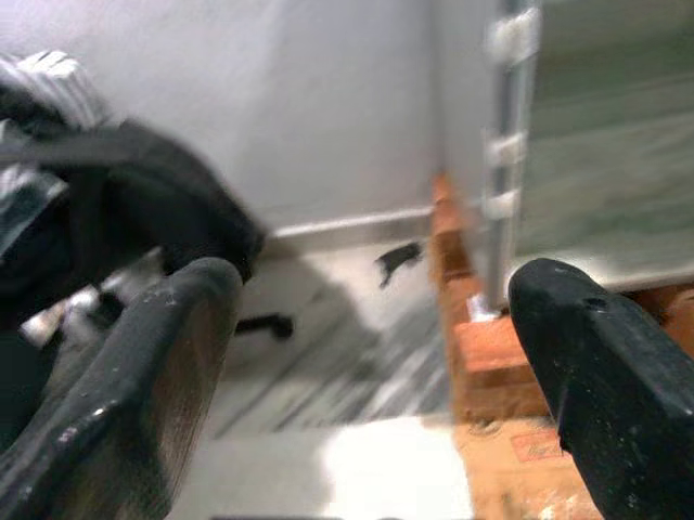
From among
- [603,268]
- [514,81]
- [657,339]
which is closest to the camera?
[657,339]

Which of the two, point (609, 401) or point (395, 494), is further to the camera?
point (395, 494)

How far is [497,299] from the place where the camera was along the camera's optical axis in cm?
69.2

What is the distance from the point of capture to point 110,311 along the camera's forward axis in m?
0.86

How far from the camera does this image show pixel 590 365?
6.9 centimetres

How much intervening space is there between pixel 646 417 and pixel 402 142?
3.085 feet

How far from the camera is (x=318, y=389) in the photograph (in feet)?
2.97

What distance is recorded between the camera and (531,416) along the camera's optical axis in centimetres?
78.2

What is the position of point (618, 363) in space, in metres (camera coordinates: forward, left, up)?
(0.063, -0.038, -0.015)

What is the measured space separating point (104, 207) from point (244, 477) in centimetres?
55.8

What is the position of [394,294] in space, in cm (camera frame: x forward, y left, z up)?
(102.9, -10.1, -8.2)

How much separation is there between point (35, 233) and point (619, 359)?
2.008ft

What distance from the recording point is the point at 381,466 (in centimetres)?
78.6

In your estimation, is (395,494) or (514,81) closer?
(514,81)

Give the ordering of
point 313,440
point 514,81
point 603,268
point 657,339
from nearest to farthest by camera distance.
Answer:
point 657,339, point 514,81, point 603,268, point 313,440

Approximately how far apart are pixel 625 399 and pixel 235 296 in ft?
0.25

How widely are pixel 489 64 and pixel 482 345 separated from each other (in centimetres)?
42.7

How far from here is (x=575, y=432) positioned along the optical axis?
75 mm

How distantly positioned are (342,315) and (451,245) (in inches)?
11.72

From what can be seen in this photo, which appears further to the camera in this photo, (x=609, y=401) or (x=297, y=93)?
(x=297, y=93)

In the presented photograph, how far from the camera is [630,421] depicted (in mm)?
61

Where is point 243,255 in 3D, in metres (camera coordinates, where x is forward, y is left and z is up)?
(0.699, 0.169, 0.006)

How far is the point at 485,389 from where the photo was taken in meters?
0.71
